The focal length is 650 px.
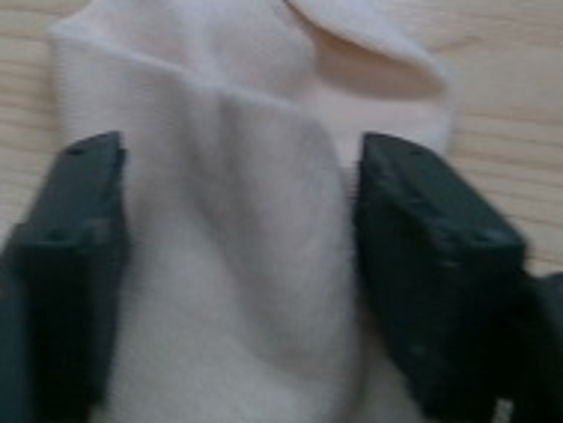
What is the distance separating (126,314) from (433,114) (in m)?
0.062

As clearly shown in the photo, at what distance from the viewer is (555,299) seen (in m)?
0.072

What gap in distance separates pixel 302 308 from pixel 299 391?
1.0 centimetres

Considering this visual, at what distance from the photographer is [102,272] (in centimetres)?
7.4

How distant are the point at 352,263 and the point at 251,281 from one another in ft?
0.049

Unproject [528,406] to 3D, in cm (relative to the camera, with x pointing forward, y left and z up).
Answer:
(7.4, -2.6, -2.0)

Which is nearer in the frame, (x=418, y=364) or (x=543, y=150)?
(x=418, y=364)

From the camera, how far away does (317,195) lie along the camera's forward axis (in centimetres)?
9.4

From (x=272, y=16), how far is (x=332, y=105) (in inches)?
0.75

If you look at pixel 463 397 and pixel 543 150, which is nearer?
pixel 463 397

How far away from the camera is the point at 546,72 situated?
14.4 cm

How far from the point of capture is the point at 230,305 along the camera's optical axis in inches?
3.55

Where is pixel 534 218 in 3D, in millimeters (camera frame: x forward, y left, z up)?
(127, -46, -1)

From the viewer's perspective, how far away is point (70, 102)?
0.344 ft

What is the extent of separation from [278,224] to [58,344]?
0.035m

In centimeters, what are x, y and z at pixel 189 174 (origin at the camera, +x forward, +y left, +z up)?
(9.6, 1.4, 0.6)

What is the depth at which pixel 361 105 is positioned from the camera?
11.3 cm

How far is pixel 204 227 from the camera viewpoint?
3.70 inches

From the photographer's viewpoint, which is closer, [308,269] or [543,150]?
[308,269]

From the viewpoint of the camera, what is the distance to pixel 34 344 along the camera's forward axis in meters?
0.069
